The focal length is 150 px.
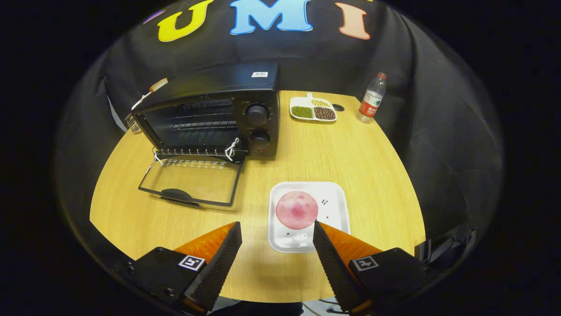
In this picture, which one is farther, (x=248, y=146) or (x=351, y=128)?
(x=351, y=128)

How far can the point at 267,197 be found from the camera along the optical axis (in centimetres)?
29.6

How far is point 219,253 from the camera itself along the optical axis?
75mm

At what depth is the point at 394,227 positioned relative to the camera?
219 millimetres

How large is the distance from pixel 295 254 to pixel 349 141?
373mm

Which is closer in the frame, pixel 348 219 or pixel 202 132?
pixel 348 219

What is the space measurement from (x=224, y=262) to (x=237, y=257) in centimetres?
17.1

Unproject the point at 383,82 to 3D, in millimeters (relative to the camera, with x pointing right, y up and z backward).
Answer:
(341, 294, -347)

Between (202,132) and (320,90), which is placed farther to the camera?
(320,90)

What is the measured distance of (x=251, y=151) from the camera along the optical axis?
0.338 meters

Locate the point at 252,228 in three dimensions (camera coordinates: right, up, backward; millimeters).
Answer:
(-53, -149, -245)

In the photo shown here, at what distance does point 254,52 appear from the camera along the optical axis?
495 mm

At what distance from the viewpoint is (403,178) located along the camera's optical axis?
31.6 cm

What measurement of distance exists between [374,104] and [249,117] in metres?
0.424

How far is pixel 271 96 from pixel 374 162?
336 millimetres

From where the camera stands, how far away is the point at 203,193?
295 mm

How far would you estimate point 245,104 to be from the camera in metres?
0.234

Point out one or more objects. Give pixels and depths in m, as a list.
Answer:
- pink food [296, 210]: 0.275 m
